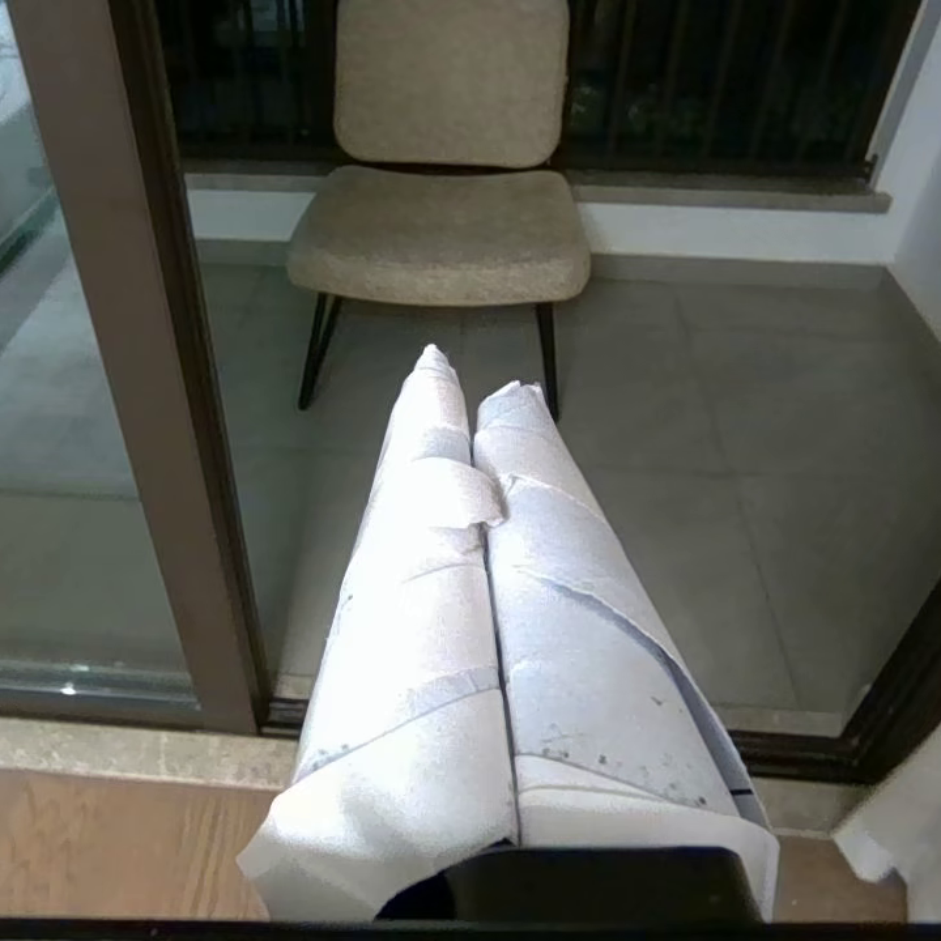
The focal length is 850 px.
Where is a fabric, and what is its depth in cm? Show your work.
Pixel: (450, 67)
Edge pixels: (335, 79), (564, 84)
Size in pixels = sqrt((564 - 335)^2 + (84 - 79)^2) = 229 px
Actual size ≈ 52.7 cm
Depth = focal length * actual size / size in pixels = 850 * 52.7 / 229 = 195.6 cm
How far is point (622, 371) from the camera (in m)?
2.052
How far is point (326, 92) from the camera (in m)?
2.257
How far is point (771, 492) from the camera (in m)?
1.776
